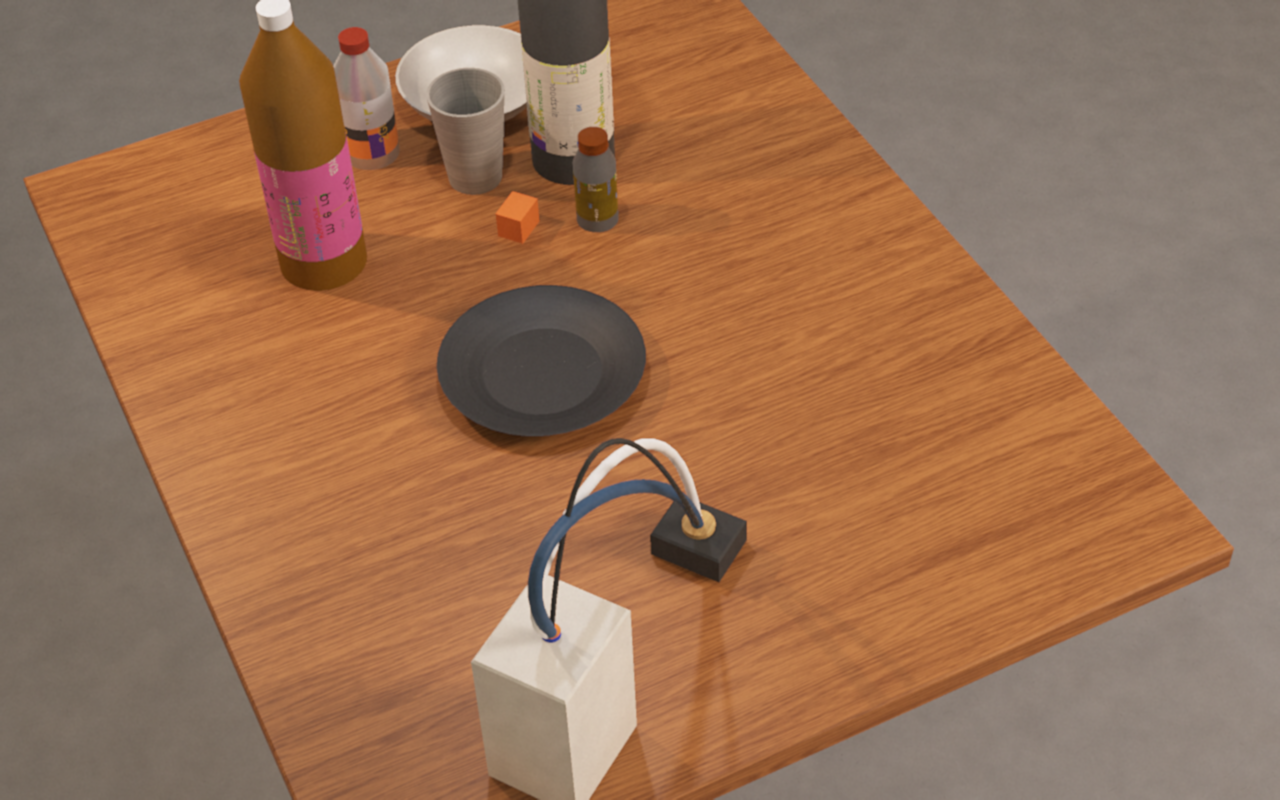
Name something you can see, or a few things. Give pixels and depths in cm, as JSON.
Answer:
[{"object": "block", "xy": [517, 217], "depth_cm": 201.4}, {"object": "bottle", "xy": [365, 102], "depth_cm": 205.1}]

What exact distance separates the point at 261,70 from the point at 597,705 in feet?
2.226

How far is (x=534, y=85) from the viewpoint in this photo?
201.2cm

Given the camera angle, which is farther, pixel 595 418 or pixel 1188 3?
pixel 1188 3

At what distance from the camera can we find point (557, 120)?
79.88 inches

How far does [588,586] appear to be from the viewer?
1.734 metres

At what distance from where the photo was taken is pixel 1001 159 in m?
3.420

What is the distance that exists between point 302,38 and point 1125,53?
2.158 m

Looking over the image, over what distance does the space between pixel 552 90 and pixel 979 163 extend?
1.564 meters

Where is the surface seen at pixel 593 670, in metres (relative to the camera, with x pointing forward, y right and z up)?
(1.492, -0.035, -0.201)

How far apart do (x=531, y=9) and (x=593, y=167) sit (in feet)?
0.539

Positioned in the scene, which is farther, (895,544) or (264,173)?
(264,173)

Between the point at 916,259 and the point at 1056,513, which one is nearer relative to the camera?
the point at 1056,513

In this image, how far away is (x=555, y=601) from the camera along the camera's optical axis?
148.5 cm

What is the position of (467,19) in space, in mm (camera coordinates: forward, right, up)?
(3733, -320, 706)

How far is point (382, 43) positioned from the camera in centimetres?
369.1

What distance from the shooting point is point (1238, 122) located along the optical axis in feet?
11.375

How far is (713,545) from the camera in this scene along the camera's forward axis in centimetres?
172.1
